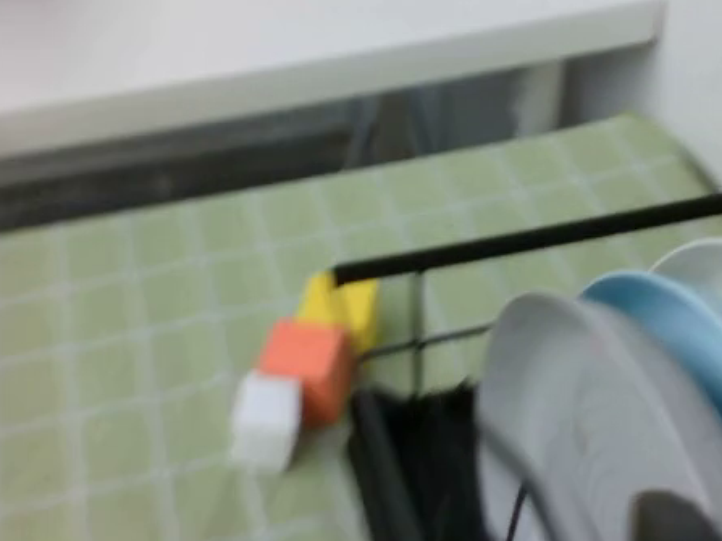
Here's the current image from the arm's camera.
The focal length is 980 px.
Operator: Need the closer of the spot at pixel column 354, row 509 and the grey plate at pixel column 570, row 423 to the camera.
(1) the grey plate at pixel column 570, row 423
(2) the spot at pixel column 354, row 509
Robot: (1)
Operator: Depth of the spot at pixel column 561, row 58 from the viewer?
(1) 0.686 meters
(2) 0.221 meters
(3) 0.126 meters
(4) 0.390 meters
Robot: (1)
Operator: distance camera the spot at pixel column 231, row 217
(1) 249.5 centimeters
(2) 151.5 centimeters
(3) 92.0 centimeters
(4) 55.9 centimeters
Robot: (4)
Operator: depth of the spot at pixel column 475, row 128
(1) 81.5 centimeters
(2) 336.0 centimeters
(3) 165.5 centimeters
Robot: (1)
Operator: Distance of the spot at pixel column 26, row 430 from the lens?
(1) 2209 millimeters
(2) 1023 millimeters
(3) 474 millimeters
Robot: (3)
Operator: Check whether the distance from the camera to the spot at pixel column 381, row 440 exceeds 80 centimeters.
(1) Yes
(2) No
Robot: (2)
